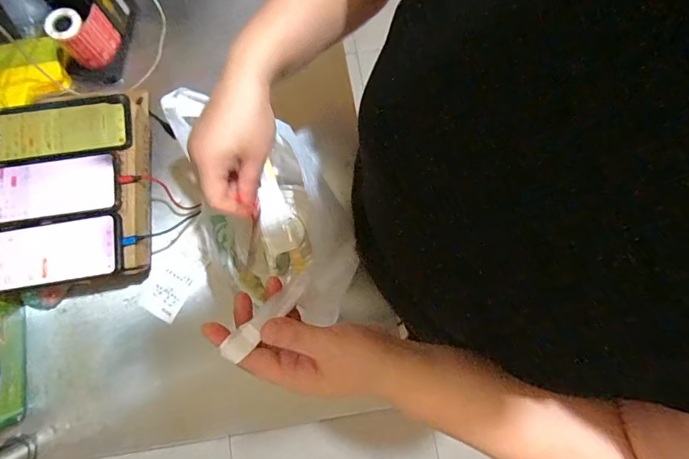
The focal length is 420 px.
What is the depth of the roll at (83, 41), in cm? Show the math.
Edges: (55, 9), (111, 63)
Actual size ~ 11.4 cm
Size in the image = sqrt((111 - 55)**2 + (63 - 9)**2) = 78 px
Depth = focal length * actual size / size in the image = 420 * 11.4 / 78 = 61.4 cm
